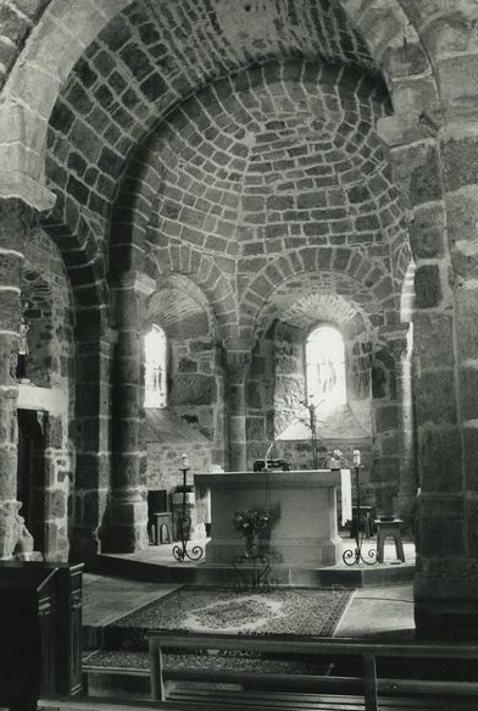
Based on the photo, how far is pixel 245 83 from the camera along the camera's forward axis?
919 centimetres

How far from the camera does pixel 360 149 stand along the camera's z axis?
10.7 meters

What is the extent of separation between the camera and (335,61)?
8592 millimetres

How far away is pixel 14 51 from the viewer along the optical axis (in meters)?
5.53

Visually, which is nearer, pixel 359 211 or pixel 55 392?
pixel 55 392

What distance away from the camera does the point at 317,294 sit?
12.3 metres

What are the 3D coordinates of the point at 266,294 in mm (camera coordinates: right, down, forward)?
(455, -1010, 11866)

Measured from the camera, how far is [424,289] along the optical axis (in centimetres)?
452

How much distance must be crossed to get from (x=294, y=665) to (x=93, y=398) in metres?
5.09

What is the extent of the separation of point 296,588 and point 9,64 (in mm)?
5358

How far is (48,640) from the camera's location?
413 centimetres

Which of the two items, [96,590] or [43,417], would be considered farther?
[43,417]

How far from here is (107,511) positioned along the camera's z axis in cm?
903

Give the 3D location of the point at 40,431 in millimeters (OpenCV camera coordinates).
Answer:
(-2383, 909, 8596)

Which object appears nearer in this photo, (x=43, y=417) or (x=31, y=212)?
(x=31, y=212)

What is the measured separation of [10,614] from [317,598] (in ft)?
10.6

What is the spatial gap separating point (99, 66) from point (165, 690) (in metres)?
6.67

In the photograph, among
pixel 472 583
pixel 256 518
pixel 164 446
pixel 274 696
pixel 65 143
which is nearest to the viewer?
pixel 274 696

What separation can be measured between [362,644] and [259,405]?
375 inches

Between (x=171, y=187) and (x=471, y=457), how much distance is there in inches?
299

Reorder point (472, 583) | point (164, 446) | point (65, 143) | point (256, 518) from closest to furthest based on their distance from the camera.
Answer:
point (472, 583)
point (256, 518)
point (65, 143)
point (164, 446)

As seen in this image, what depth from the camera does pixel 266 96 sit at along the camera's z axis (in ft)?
31.4

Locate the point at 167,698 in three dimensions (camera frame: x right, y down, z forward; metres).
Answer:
(-0.33, 1.57, 3.26)
